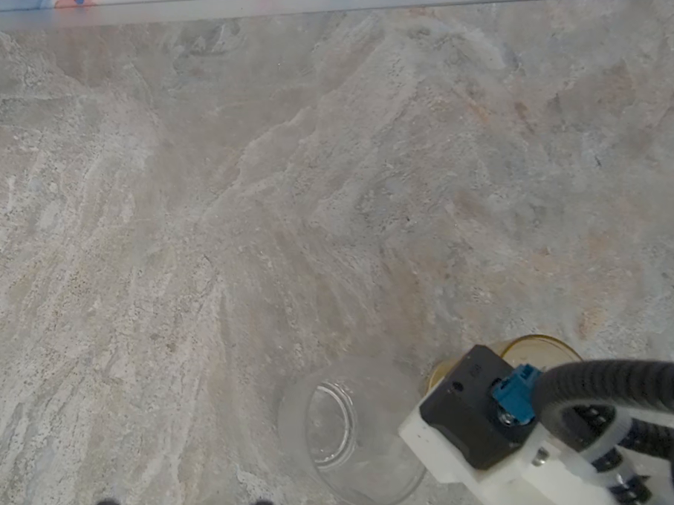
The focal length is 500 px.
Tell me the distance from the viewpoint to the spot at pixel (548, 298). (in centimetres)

45.8 centimetres

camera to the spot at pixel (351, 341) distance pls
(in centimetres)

38.2 centimetres

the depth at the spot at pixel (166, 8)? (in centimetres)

38.4 centimetres

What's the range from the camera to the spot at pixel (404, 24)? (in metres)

0.474 metres

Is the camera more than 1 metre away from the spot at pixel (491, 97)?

No

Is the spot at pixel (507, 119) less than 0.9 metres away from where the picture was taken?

Yes

